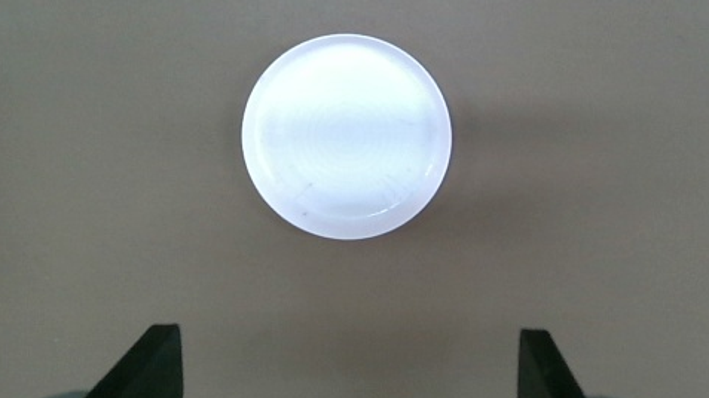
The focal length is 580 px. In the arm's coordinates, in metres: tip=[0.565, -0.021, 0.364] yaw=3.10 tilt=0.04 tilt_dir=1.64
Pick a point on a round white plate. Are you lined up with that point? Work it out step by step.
Round white plate: at (345, 129)
Going straight down, the gripper lands at: (375, 140)
Error right in the picture: about -0.027 m
Error up in the picture: about 0.009 m
Picture right, in the arm's axes = (cos(yaw), sin(yaw)) = (cos(3.10), sin(3.10)) = (-0.999, 0.042)
Picture up, in the arm's axes = (-sin(yaw), cos(yaw)) = (-0.042, -0.999)
Move = error right * picture right + error up * picture up = -0.027 * (-0.999, 0.042) + 0.009 * (-0.042, -0.999) = (0.027, -0.010) m
Goal = tip + move = (0.565, -0.021) + (0.027, -0.010) = (0.592, -0.031) m
Distance to move = sqrt(0.027^2 + (-0.010)^2) = 0.029 m
Lined up (within 0.02 m)? 0.029 >= 0.02, so no
